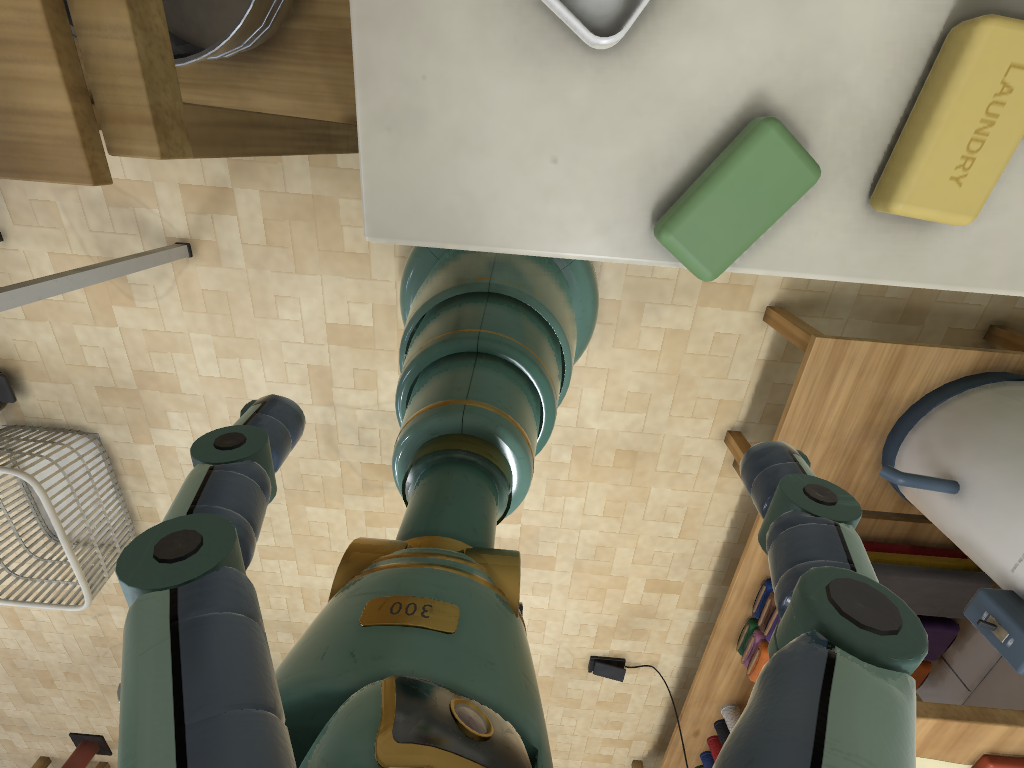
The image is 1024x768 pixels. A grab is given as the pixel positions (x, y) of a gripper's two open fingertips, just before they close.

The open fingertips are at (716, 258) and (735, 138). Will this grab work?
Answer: No

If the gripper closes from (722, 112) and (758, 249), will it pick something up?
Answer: Yes

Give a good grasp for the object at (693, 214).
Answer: [[687, 161], [761, 239]]

